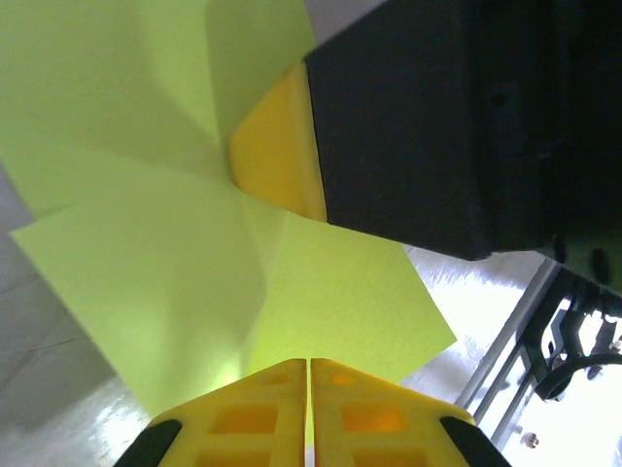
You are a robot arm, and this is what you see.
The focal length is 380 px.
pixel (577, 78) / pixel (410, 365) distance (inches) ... 5
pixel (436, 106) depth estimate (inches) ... 3
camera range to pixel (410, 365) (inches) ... 7
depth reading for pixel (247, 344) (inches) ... 5
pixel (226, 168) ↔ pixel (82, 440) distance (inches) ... 3
